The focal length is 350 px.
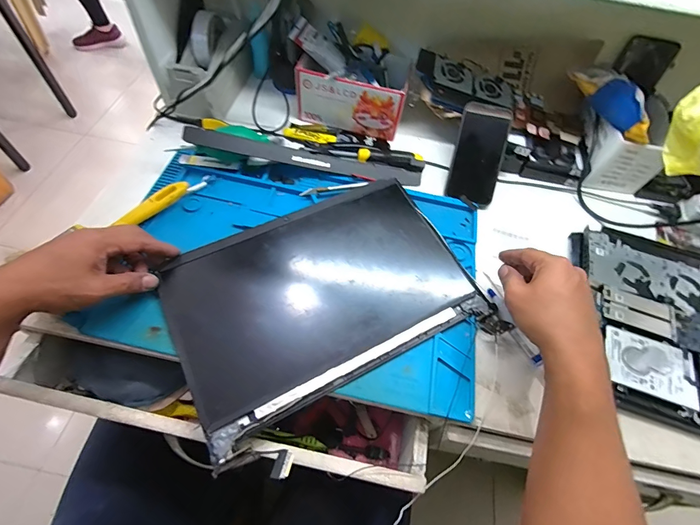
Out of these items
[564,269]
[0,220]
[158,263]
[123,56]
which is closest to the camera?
[564,269]

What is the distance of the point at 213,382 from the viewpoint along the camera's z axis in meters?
0.39

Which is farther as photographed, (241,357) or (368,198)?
(368,198)

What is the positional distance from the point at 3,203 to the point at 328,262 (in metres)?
1.74

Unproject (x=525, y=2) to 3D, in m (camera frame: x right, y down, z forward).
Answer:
(0.301, -0.445, 0.606)

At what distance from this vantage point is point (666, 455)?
386 mm

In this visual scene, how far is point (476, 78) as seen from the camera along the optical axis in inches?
23.16

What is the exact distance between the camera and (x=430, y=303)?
447 millimetres

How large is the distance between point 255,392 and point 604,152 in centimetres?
61.6

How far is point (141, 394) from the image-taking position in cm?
44.3

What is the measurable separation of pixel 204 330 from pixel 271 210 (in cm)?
19.2

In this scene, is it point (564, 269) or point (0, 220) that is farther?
point (0, 220)

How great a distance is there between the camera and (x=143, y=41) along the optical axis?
1.646 ft

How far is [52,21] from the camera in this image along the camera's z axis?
1.88 metres

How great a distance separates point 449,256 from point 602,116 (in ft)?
1.13

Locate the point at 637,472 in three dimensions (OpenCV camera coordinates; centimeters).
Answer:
(32.2, 23.5, 39.6)

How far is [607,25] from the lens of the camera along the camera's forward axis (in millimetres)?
578

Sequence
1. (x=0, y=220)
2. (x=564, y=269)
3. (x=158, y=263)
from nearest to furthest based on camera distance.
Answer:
1. (x=564, y=269)
2. (x=158, y=263)
3. (x=0, y=220)

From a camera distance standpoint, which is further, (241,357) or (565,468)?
(241,357)

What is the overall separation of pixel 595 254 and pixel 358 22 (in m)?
0.52

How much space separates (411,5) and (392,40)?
5.9cm

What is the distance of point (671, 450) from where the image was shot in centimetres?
38.8

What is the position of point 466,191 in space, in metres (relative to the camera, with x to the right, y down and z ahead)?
(0.180, -0.110, 0.546)
